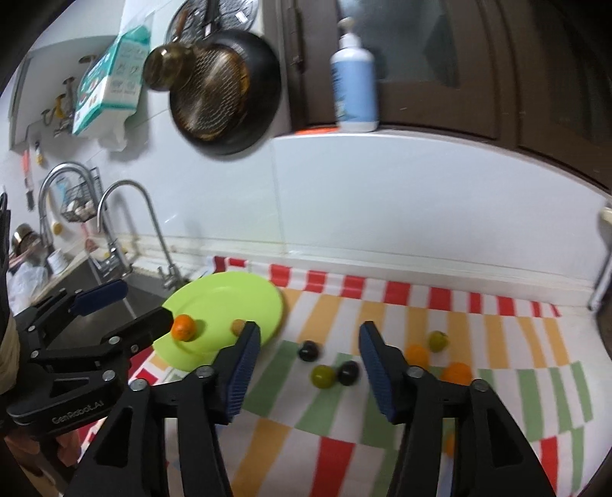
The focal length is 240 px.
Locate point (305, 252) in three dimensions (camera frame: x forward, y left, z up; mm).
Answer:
(420, 8, 18)

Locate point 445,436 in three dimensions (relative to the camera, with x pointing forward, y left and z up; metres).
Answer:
(0.169, -0.144, -0.184)

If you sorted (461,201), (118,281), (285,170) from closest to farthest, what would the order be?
(118,281) → (461,201) → (285,170)

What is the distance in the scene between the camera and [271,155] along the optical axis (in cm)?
33.9

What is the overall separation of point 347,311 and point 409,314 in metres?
0.098

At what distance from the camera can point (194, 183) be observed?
16.20 inches

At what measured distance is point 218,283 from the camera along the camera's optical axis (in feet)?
1.355

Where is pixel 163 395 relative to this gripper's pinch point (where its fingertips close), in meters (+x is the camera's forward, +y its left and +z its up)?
(-0.067, 0.053, -0.011)

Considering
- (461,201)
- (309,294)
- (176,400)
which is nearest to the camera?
(176,400)

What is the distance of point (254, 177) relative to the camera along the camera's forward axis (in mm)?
369

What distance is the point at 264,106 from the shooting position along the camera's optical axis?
275mm

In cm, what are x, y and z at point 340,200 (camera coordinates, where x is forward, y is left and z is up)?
(34.8, -4.6, 9.6)

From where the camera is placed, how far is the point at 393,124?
0.316m

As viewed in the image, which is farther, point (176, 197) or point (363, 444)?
point (176, 197)

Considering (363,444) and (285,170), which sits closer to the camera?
(363,444)

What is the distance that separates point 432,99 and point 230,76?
0.307 meters

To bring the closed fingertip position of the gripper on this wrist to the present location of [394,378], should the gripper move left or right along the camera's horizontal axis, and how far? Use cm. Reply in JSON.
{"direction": "right", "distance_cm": 3.0}

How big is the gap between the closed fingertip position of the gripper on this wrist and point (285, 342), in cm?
19.9

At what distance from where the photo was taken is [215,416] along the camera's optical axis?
0.201 ft

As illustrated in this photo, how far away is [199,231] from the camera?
1.565 ft

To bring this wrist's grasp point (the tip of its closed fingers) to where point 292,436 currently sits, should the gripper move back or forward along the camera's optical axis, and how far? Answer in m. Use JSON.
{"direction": "forward", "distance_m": 0.067}

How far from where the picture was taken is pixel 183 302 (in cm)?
37.4

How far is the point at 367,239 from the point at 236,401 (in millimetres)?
332

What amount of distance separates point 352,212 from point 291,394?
270 mm

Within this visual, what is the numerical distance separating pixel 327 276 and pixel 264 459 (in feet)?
0.978

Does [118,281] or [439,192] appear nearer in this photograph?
[118,281]

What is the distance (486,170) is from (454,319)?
9.03 inches
